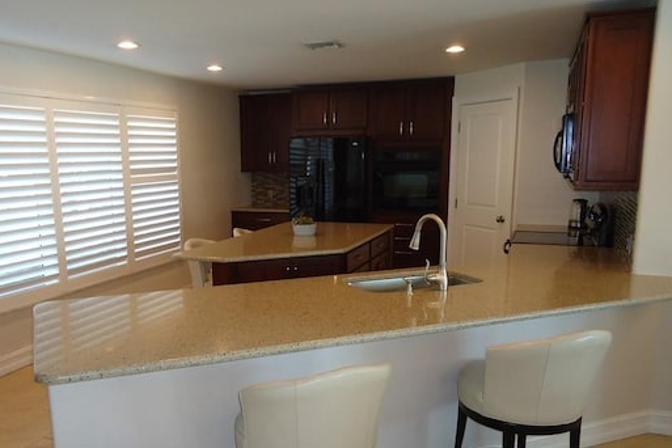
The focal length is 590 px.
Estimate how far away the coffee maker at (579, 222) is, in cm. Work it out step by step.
Opposite edges: (579, 198), (577, 245)
Real span ≈ 35.7 cm
Apparent span = √((579 - 577)² + (245 - 198)²) = 47 px
Distance from the camera = focal length × real span / apparent span = 590 × 35.7 / 47 = 448.1 cm
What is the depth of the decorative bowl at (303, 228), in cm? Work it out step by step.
Opposite edges: (292, 229), (317, 228)
Real span ≈ 19.9 cm
Apparent span = √((317 - 292)² + (229 - 228)²) = 25 px
Distance from the camera = focal length × real span / apparent span = 590 × 19.9 / 25 = 469.6 cm
